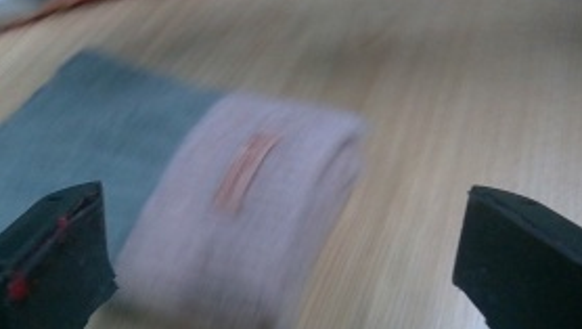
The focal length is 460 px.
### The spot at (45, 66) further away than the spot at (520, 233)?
Yes

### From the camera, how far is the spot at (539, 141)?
It's 7.3 in away.

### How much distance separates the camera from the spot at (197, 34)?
About 9.9 in.

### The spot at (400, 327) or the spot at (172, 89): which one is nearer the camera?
Pretty sure it's the spot at (400, 327).

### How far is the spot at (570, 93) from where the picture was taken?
About 7.9 in from the camera.

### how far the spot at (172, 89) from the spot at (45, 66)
Just about 3.7 in.

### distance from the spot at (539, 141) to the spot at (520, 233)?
Close to 4.5 in.

